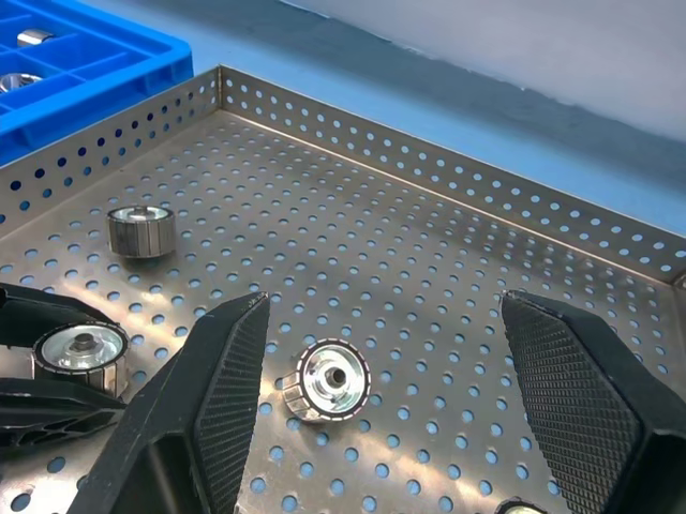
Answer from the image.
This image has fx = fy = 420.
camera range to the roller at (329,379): 19.5 cm.
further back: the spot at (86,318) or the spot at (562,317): The spot at (86,318).
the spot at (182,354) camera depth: 7.2 cm.
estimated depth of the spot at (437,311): 28.3 cm.
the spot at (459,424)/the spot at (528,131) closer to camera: The spot at (459,424).
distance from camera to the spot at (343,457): 20.5 cm.
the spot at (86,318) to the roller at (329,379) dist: 12.0 cm.
